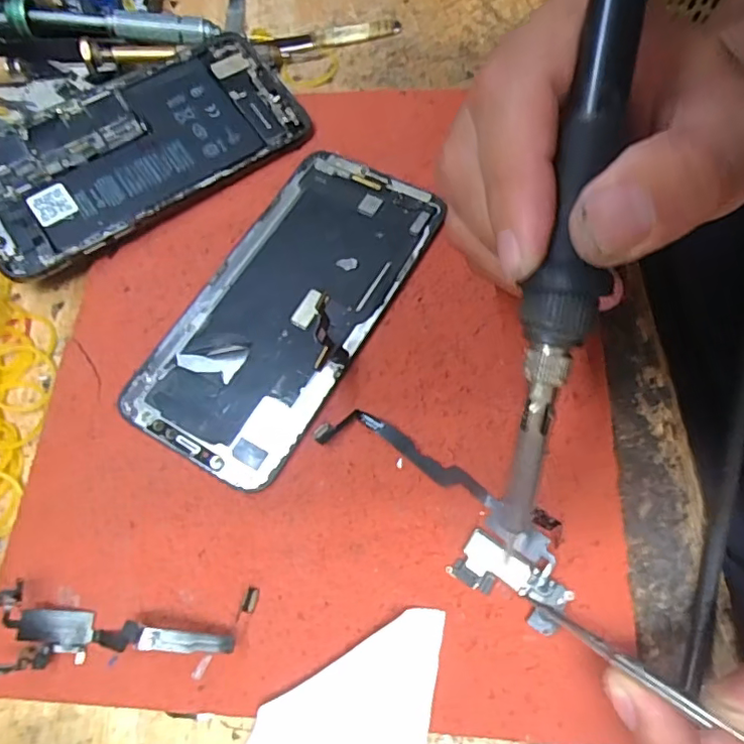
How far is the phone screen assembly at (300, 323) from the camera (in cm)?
22.1
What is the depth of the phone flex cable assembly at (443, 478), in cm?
18.7
